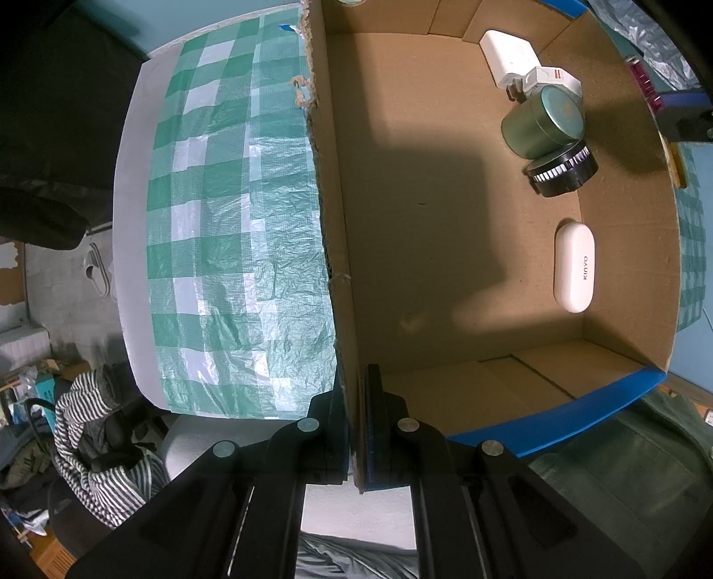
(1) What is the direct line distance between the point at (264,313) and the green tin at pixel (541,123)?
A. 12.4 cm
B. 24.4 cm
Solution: B
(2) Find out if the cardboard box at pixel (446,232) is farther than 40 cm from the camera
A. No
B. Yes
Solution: A
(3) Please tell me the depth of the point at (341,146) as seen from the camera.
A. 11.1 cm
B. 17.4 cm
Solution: B
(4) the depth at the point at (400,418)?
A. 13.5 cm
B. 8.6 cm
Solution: B
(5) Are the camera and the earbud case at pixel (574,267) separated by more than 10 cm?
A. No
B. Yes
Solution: B
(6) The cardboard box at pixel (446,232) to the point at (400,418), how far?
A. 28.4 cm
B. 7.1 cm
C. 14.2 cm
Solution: C
